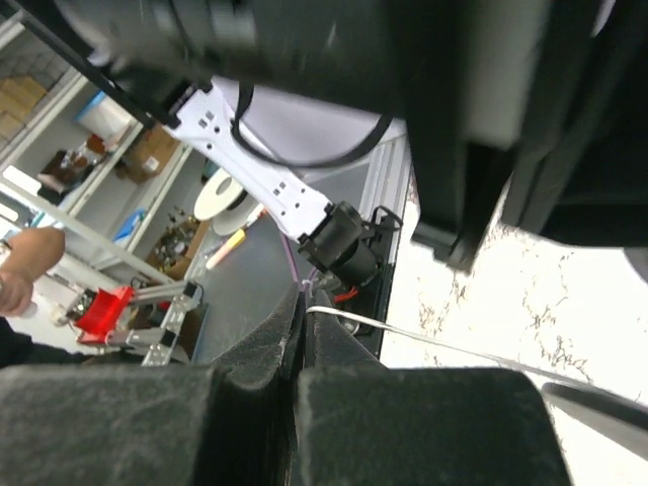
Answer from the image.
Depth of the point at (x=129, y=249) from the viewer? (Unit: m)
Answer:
2.01 m from the camera.
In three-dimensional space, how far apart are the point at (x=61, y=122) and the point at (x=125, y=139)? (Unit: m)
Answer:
Approximately 0.36 m.
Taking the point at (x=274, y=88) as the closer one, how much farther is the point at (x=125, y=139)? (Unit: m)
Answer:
Depth difference is 2.03 m.
